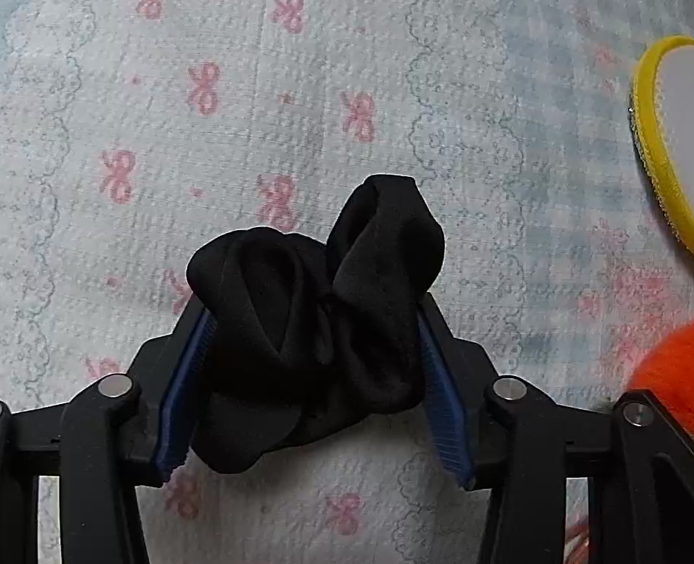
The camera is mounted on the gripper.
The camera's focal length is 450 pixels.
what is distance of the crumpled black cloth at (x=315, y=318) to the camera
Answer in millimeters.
roughly 105mm
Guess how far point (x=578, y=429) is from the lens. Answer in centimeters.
roughly 7.7cm
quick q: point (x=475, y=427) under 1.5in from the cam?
nope
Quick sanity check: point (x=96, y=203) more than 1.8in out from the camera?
yep
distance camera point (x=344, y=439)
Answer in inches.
roughly 5.0in
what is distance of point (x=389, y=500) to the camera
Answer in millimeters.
roughly 128mm
